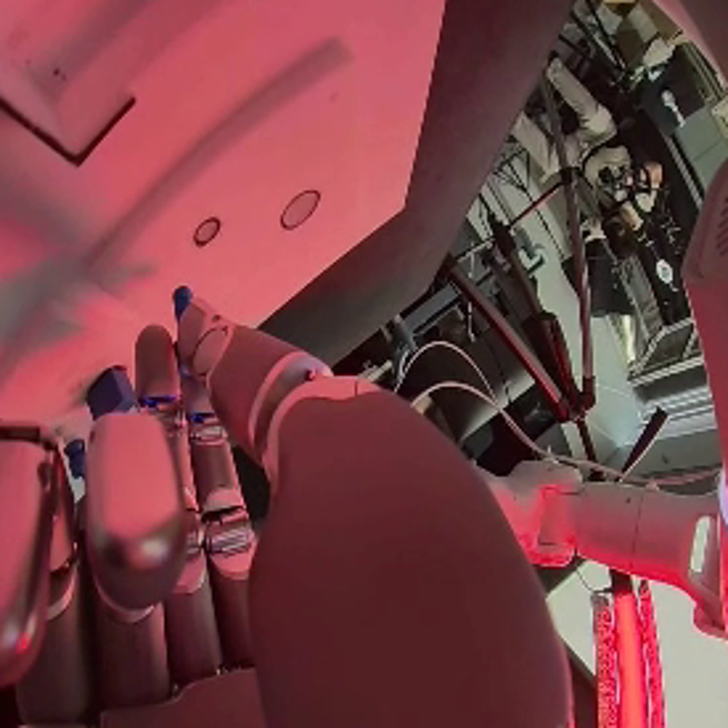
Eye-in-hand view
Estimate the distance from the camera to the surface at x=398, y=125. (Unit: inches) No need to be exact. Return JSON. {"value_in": 7}
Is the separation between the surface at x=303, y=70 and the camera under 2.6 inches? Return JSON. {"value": false}
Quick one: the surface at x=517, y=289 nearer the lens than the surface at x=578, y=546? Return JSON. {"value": false}
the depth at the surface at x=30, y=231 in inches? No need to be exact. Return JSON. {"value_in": 3}
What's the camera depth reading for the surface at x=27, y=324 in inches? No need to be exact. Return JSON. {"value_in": 4}
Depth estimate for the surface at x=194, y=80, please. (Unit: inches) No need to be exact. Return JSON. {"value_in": 3}
